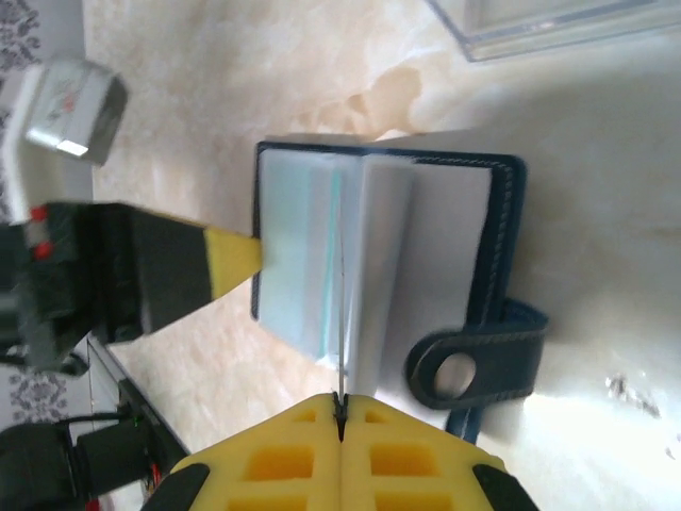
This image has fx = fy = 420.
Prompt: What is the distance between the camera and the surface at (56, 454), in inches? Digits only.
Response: 14.3

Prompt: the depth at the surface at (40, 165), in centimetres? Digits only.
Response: 18.3

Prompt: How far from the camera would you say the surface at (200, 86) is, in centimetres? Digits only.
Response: 28.9

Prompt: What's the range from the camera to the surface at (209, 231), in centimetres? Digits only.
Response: 19.6

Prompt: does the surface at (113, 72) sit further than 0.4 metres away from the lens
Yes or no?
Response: No.

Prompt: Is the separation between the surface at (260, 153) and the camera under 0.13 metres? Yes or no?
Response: No.

